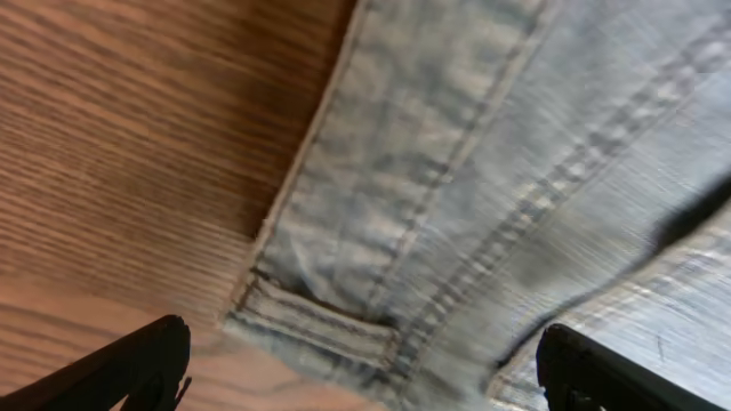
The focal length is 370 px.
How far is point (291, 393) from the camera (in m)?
0.14
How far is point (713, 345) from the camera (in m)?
0.13
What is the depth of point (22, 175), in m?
0.12
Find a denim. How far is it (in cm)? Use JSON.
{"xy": [519, 137], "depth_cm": 10.1}
